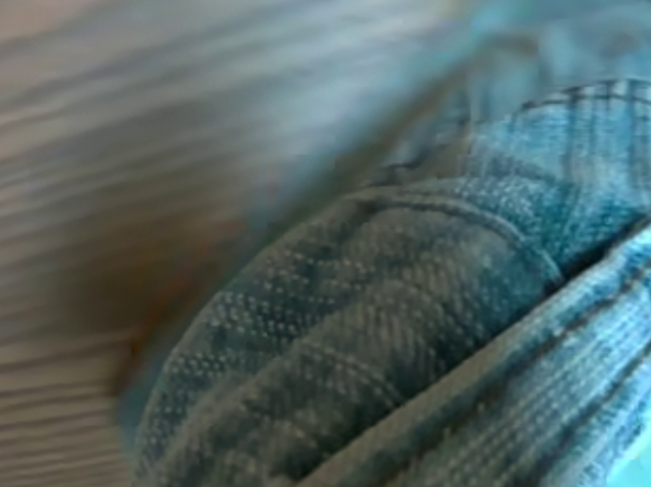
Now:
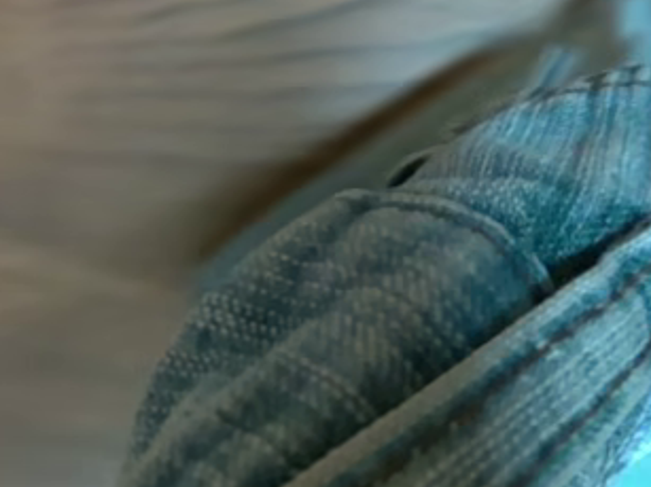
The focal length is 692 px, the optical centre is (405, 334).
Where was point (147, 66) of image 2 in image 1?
out of view
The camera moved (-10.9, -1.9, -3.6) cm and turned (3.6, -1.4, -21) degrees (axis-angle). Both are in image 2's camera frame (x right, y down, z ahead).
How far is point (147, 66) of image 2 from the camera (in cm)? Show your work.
Match in image 1: out of view, so can't triangulate
Depth ≈ 25.2 cm
